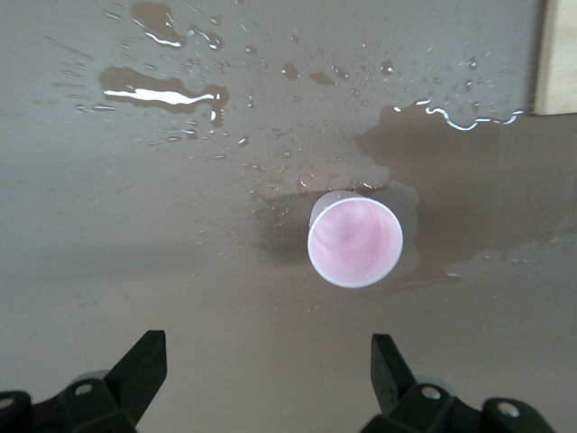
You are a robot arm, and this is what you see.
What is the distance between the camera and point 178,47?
31.2 centimetres.

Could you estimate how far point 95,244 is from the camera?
36.2 centimetres.

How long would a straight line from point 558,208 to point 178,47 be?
41.5 centimetres.

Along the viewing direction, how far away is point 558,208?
36.9 centimetres.

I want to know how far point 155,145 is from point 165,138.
1.2 centimetres.

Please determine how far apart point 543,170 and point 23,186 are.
52.4 centimetres.

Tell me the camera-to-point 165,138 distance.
33.4 centimetres.

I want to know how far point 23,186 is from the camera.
34.2 centimetres.

